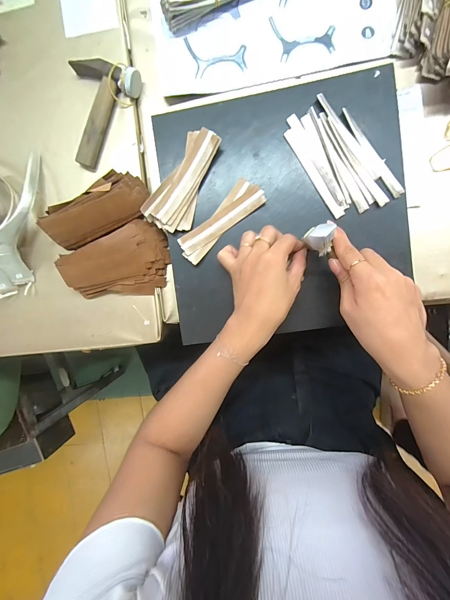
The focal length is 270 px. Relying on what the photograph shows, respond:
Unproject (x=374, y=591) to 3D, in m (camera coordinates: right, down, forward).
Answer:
(0.088, 0.172, 0.157)

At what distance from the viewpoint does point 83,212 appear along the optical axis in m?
0.332

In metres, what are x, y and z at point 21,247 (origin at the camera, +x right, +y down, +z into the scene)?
(-0.291, -0.075, 0.381)

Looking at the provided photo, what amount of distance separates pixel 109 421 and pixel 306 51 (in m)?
1.377

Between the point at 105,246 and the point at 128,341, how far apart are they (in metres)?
0.137

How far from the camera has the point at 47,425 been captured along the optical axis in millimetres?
726

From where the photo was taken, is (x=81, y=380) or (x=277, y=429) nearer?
(x=277, y=429)

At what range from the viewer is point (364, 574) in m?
0.165

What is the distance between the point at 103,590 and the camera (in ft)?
0.558

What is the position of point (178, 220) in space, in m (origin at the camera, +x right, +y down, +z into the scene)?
(-0.060, -0.102, 0.343)

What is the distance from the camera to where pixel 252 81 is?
1.141ft

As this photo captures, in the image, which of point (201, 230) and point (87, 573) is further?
point (201, 230)

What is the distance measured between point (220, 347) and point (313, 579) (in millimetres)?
193

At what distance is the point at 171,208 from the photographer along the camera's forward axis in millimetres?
339

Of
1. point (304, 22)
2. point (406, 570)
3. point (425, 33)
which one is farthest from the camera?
point (304, 22)

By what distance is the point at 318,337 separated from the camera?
0.502 metres

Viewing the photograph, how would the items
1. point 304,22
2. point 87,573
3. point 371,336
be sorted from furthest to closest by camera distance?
point 304,22 → point 371,336 → point 87,573

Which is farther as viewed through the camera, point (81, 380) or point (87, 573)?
point (81, 380)

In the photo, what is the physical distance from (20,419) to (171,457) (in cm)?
57.2

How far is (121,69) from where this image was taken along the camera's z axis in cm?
34.2

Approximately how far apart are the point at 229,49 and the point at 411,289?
0.375 metres

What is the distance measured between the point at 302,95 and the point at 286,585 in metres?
0.458

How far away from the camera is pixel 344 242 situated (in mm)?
279
